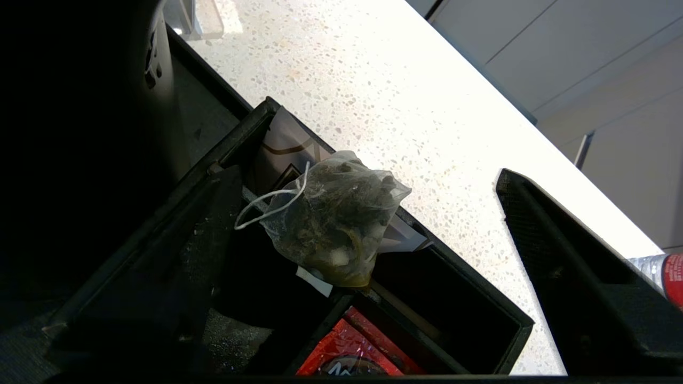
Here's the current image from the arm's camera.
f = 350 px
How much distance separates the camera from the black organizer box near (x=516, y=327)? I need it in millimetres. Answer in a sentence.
The estimated depth of the black organizer box near (x=516, y=327) from the camera is 166 mm.
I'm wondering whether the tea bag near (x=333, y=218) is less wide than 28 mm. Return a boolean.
false
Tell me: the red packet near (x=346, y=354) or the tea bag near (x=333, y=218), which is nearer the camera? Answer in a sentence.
In the depth comparison of the red packet near (x=346, y=354) and the tea bag near (x=333, y=218), the closer one is the tea bag.
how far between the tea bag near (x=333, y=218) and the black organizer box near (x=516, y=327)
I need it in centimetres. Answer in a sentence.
The straight-line distance between the tea bag near (x=333, y=218) and the black organizer box near (x=516, y=327) is 11.1 cm.
